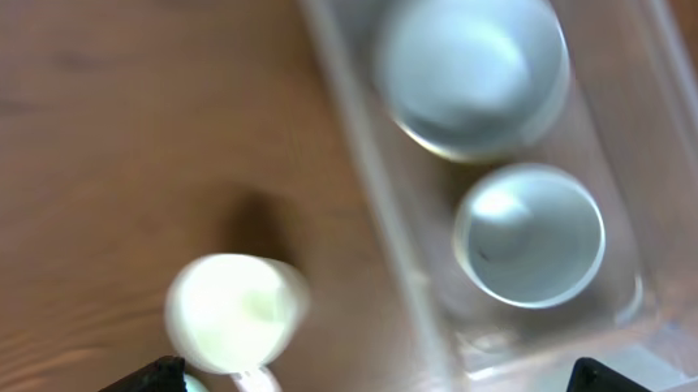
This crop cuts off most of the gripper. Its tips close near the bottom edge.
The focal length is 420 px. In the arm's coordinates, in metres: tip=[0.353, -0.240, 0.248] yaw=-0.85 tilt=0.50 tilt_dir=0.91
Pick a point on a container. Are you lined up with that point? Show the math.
Container: pixel (675, 319)
Where the gripper would land: (399, 282)
Error right in the image ~ 0.216 m
Error up in the image ~ -0.025 m
Image right, in the arm's axes = (cos(yaw), sin(yaw)) = (cos(-0.85), sin(-0.85)) = (0.660, -0.751)
Image up, in the arm's axes = (-sin(yaw), cos(yaw)) = (0.751, 0.660)
Move = error right * image right + error up * image up = 0.216 * (0.660, -0.751) + (-0.025) * (0.751, 0.660) = (0.124, -0.179) m
Target = tip + move = (0.353, -0.240) + (0.124, -0.179) = (0.477, -0.419) m
Distance to move = sqrt(0.124**2 + (-0.179)**2) = 0.218 m
Lined up (within 0.02 m)? 0.218 >= 0.02, so no
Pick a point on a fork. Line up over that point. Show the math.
Fork: pixel (255, 380)
Where the gripper would land: (399, 282)
Error right in the image ~ -0.122 m
Error up in the image ~ -0.087 m
Image right, in the arm's axes = (cos(yaw), sin(yaw)) = (cos(-0.85), sin(-0.85)) = (0.660, -0.751)
Image up, in the arm's axes = (-sin(yaw), cos(yaw)) = (0.751, 0.660)
Move = error right * image right + error up * image up = -0.122 * (0.660, -0.751) + (-0.087) * (0.751, 0.660) = (-0.146, 0.034) m
Target = tip + move = (0.353, -0.240) + (-0.146, 0.034) = (0.207, -0.206) m
Distance to move = sqrt((-0.146)**2 + 0.034**2) = 0.150 m
Lined up before moving (within 0.02 m)? 0.150 >= 0.02, so no
